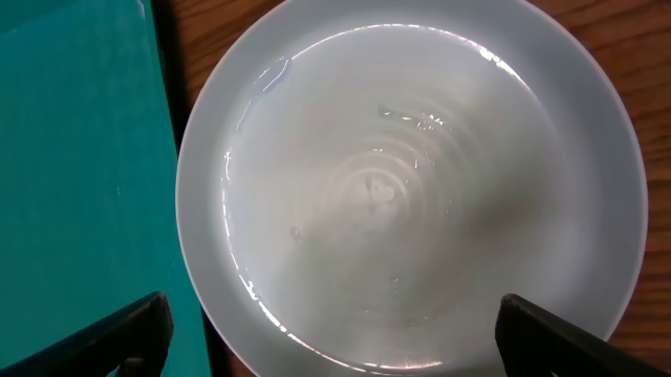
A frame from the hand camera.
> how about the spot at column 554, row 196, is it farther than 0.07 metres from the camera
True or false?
True.
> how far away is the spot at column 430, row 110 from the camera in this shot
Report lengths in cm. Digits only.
14.9
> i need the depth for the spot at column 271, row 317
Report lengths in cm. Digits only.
17.4
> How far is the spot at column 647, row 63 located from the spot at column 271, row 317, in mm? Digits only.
196
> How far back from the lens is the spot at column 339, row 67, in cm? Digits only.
15.8
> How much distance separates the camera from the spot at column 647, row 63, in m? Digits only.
0.130
